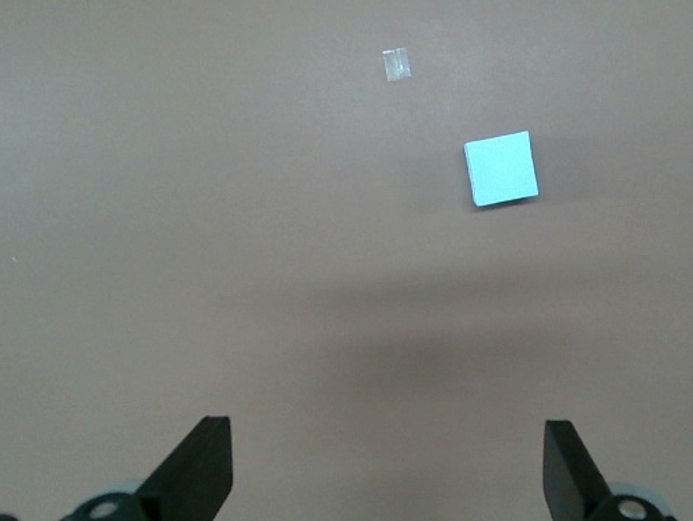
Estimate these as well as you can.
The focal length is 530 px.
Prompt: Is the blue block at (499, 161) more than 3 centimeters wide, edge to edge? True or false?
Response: true

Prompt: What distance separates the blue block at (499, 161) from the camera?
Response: Roughly 53.0 centimeters.

